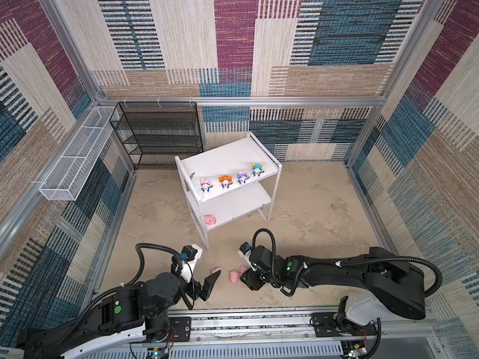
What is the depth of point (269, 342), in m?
0.728
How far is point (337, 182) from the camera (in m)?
1.162
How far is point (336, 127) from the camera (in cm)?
111.2
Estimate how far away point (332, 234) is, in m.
0.972
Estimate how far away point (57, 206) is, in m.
0.742
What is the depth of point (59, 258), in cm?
74.6
